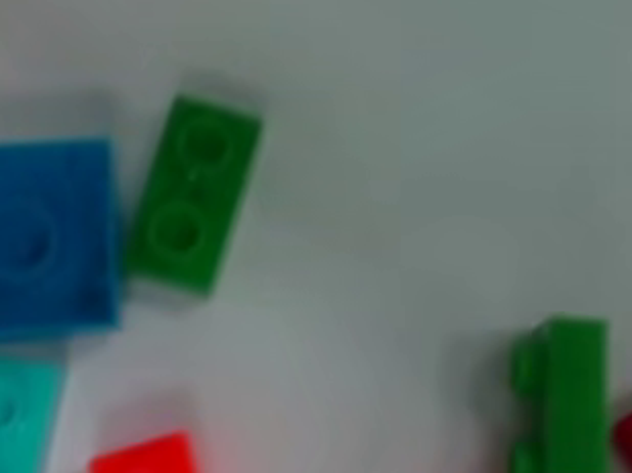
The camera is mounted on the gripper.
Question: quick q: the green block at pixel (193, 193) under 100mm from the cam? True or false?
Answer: false

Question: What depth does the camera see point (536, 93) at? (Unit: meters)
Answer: 0.218m

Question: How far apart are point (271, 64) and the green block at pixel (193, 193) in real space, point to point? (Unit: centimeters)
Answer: 2.9cm

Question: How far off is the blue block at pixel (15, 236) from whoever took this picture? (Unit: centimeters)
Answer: 20.3cm

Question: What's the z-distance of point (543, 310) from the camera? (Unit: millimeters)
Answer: 212mm

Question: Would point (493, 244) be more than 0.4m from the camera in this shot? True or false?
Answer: false

